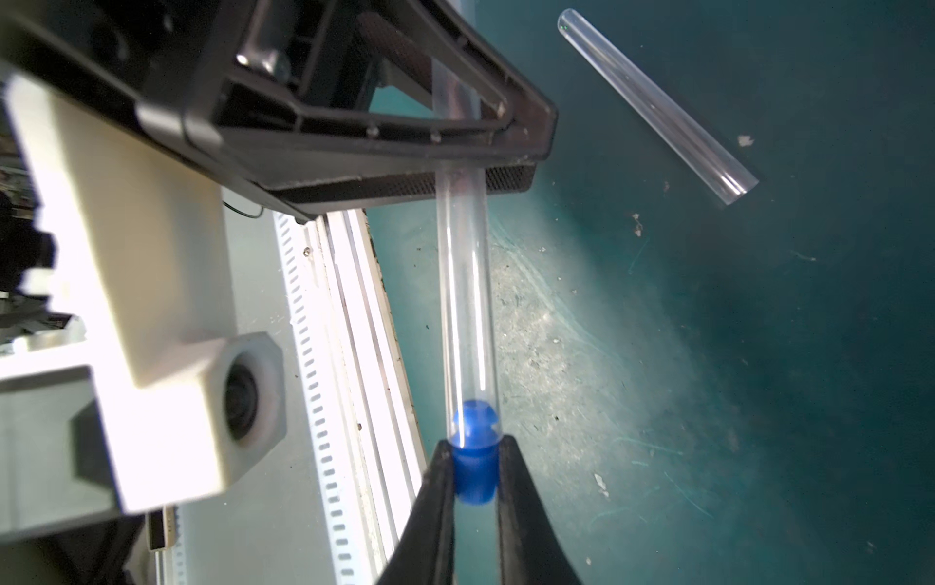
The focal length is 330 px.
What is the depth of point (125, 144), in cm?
7.0
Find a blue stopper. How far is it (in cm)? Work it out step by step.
Position in the image: (475, 458)
Edge pixels: (452, 451), (497, 453)
Apparent span = sqrt((497 - 452)^2 + (453 - 451)^2) = 45 px
Actual span: about 1.2 cm
Depth = focal length * actual span / apparent span = 330 * 1.2 / 45 = 8.8 cm
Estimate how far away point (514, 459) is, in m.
0.081
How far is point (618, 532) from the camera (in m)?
0.182
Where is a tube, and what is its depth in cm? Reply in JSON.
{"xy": [725, 175], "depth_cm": 16.7}
